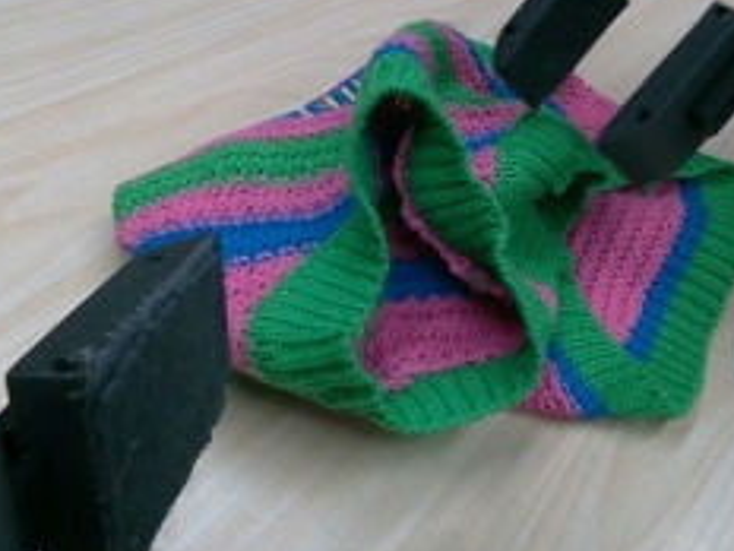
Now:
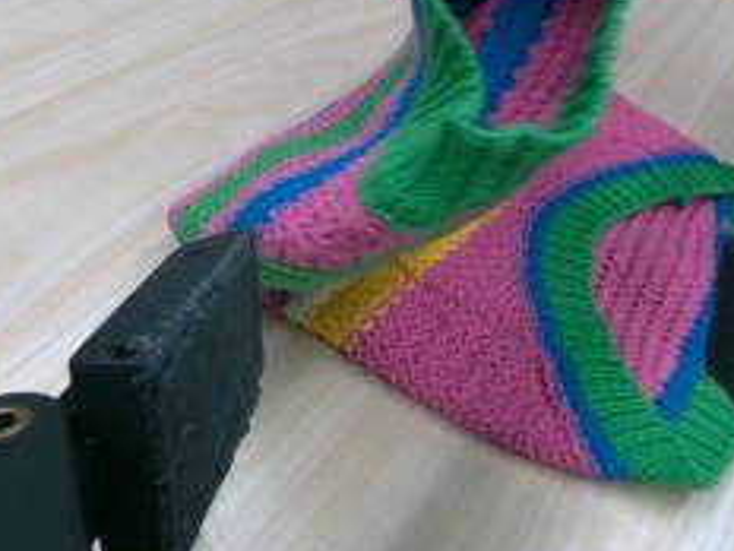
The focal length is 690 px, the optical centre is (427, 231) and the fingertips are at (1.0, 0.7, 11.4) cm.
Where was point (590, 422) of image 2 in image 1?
[568, 368]
